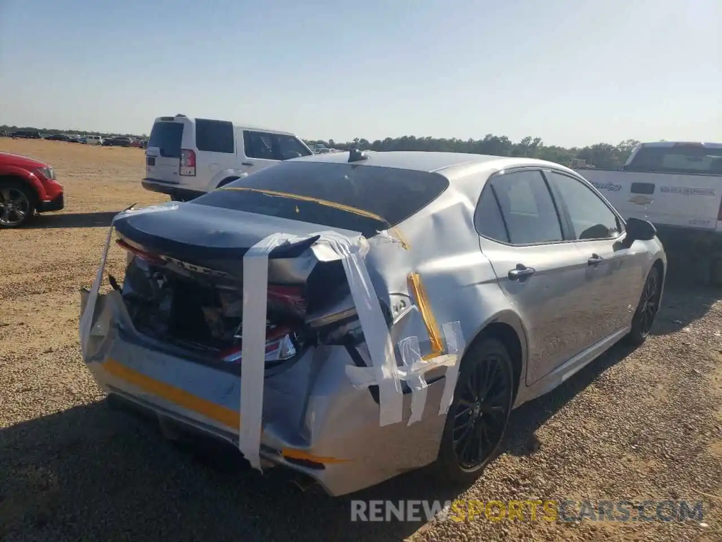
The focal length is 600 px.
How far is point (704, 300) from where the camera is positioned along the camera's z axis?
767 centimetres

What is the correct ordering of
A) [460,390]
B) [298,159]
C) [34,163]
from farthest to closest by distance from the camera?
[34,163]
[298,159]
[460,390]

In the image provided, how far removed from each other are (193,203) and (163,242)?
0.80 meters

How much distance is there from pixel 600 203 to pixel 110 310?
3.74 metres

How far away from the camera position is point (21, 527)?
8.55ft

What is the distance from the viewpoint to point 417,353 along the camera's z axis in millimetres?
2471

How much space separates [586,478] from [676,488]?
49 centimetres

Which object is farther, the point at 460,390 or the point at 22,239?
the point at 22,239

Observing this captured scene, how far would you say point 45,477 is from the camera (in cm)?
296

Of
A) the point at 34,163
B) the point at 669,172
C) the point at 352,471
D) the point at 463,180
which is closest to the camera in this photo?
the point at 352,471

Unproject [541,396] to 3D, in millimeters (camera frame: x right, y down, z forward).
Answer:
(1288, 897, 4293)

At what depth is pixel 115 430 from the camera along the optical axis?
3.46m

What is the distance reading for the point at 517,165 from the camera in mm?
3881

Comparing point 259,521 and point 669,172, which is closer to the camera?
point 259,521

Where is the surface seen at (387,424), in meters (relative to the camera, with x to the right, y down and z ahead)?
(0.11, 0.62, 2.41)

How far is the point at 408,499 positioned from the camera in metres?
3.01

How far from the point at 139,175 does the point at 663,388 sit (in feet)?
83.4

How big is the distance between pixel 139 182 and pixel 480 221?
2160 centimetres

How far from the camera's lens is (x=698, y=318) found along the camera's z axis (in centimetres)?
677

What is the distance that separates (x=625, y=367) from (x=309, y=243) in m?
3.78

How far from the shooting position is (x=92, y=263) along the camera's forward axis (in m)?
7.55

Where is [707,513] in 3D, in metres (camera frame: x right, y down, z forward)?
(1.81, 1.26, 3.14)

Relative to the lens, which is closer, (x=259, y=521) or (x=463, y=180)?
(x=259, y=521)
